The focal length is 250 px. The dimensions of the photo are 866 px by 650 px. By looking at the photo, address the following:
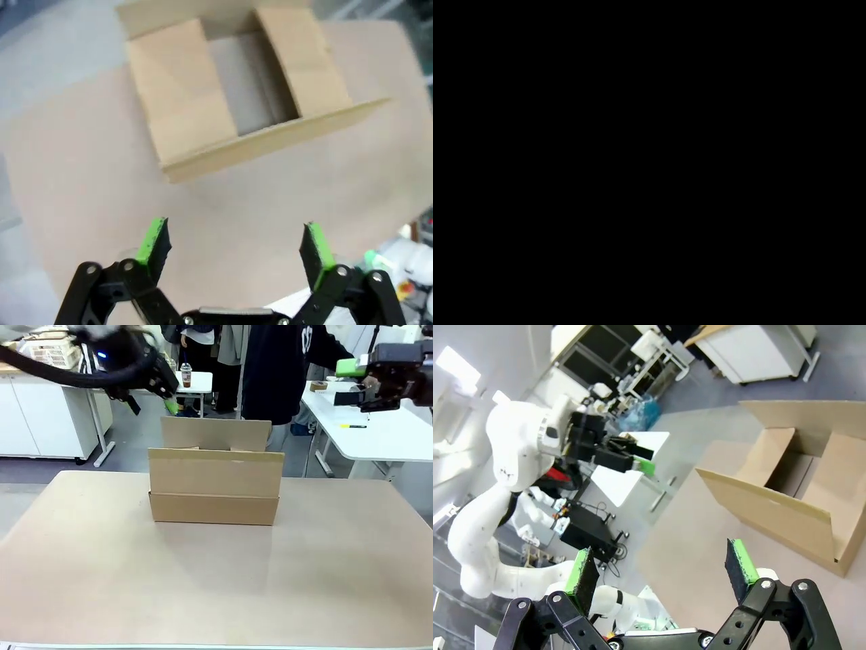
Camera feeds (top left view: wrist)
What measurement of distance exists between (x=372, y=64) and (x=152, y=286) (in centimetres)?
71.7

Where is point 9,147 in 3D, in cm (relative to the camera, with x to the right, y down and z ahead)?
(-47.6, -4.2, 41.9)

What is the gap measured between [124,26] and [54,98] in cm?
25.6

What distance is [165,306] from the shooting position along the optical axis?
0.248 feet

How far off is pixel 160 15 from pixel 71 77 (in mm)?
1130

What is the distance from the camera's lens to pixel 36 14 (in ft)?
3.577

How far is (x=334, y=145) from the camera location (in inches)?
20.30

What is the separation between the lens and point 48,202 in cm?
43.6

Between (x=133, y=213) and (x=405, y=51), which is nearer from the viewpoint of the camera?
(x=133, y=213)

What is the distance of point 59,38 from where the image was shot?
1.114 m

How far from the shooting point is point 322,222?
51.2cm

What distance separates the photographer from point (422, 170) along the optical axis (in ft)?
1.828

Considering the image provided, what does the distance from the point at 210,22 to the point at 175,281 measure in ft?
1.661

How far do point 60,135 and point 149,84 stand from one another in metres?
0.244

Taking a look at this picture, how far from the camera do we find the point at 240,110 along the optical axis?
484 millimetres

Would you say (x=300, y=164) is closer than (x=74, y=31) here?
Yes

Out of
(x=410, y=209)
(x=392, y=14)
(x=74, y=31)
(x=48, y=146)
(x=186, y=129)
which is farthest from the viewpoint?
(x=392, y=14)

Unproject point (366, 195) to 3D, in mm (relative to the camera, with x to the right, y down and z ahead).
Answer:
(373, 74, 528)

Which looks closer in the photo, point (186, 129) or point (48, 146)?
point (186, 129)

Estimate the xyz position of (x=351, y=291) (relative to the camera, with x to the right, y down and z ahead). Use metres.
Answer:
(0.058, 0.054, 0.084)

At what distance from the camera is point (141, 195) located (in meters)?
0.463

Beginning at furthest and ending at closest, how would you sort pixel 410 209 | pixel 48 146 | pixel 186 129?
pixel 410 209
pixel 48 146
pixel 186 129

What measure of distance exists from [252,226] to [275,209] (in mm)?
60
